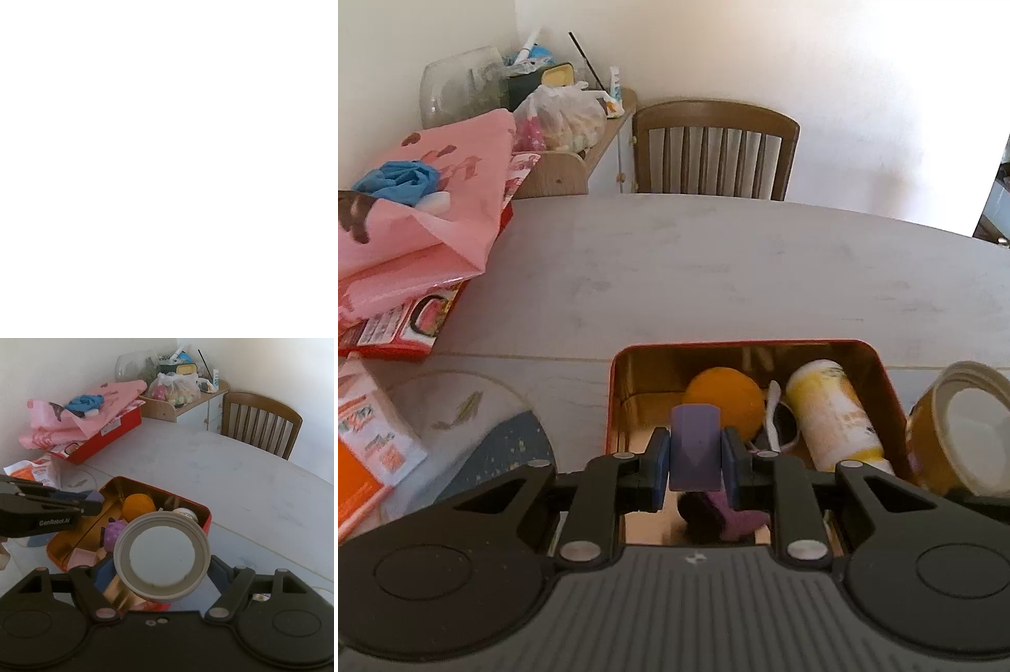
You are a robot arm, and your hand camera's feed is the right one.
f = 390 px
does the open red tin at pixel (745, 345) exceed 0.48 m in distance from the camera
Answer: No.
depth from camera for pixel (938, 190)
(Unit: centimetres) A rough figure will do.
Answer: Somewhere near 106 cm.
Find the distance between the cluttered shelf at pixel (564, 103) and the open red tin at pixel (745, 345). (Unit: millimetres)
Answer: That's roughly 547 mm.
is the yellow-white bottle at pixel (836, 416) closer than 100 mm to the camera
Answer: No.
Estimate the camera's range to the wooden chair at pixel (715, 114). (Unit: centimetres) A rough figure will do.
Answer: Its depth is about 92 cm.
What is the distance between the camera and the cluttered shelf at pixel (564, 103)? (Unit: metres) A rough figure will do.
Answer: Somewhere near 0.55 m.
